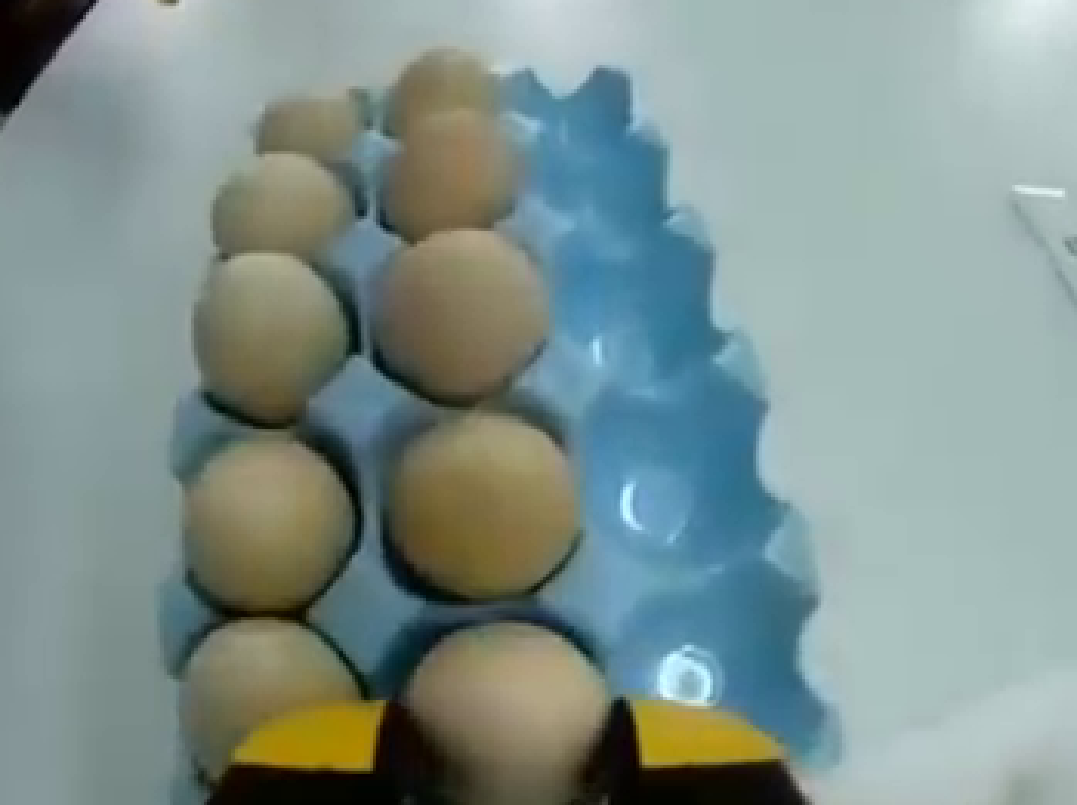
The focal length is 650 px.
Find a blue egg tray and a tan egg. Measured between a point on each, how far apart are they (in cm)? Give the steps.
Blue egg tray: pixel (689, 578), depth ≈ 13.4 cm
Tan egg: pixel (482, 488), depth ≈ 11.7 cm
Gap in the image plane ≈ 5.0 cm
Depth gap = 13.4 − 11.7 = 1.7 cm
Distance = √(gap in the image plane² + depth gap²) = √(5.0² + 1.7²) = 5.3 cm
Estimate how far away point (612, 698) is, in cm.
11.4
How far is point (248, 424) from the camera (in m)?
0.148
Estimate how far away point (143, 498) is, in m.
0.167
